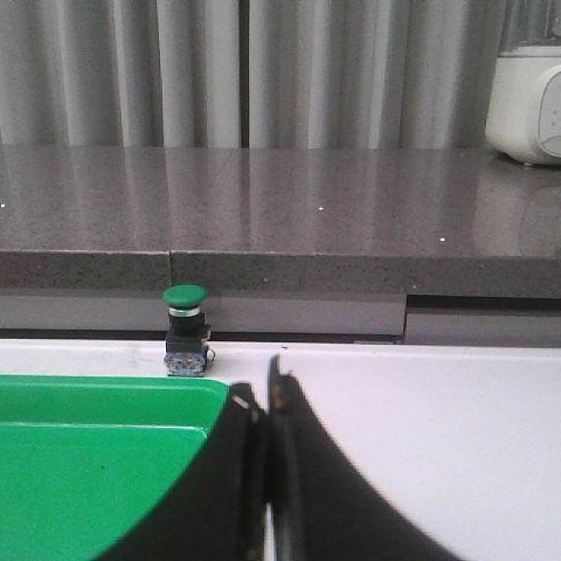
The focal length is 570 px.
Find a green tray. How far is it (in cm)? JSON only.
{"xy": [33, 468], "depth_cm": 39.4}
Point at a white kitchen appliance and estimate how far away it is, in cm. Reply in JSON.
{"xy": [560, 104], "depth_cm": 85.4}
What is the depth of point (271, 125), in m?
1.01
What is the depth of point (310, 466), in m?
0.08
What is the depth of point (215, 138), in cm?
103.0
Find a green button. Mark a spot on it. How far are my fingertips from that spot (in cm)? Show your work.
Where the fingertips would meet: at (269, 425), depth ≈ 11.7 cm
Green button: at (181, 295), depth ≈ 49.4 cm
Forward = object depth - fingertip depth = 49.4 - 11.7 = 37.7 cm
Right of the fingertips ≈ -6.6 cm
Down from the fingertips ≈ -0.8 cm
Distance = √(forward² + right² + down²) = √(37.7² + (-6.6)² + (-0.8)²) = 38.3 cm
